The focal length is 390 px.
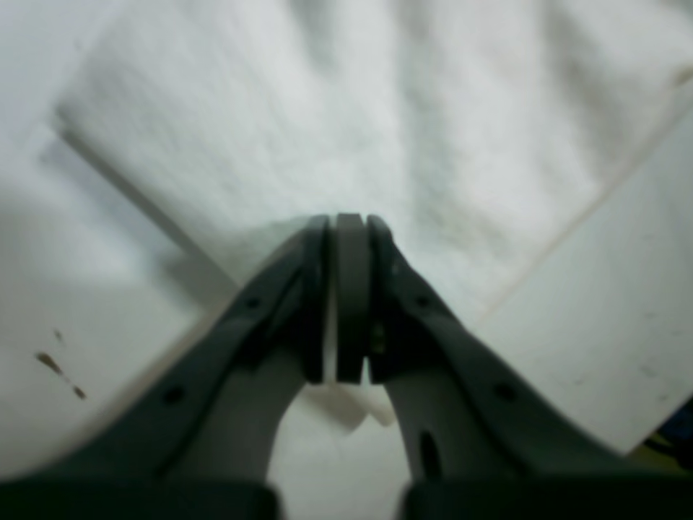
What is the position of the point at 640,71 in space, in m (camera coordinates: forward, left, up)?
(0.137, -0.103, 0.066)

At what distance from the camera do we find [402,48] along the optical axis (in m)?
0.14

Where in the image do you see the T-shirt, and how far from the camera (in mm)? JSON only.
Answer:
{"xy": [380, 107], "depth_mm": 138}

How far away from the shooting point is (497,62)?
0.14 m

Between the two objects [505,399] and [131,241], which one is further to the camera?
[131,241]

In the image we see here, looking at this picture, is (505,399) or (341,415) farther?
(341,415)

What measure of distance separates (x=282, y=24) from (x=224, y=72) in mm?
25

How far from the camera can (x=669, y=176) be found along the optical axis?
0.15 m

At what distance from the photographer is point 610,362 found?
6.12 inches

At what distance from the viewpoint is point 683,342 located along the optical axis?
0.15 meters

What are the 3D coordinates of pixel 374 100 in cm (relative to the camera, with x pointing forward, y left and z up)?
(13.8, -1.0, 5.6)

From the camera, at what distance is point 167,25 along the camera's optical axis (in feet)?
0.42

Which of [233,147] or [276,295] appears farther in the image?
[233,147]

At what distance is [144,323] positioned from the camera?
146 mm

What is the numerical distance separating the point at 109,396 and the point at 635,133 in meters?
0.22

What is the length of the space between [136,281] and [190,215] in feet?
0.11

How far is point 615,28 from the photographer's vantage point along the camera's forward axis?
13.5cm

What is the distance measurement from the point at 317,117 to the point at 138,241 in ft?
0.26
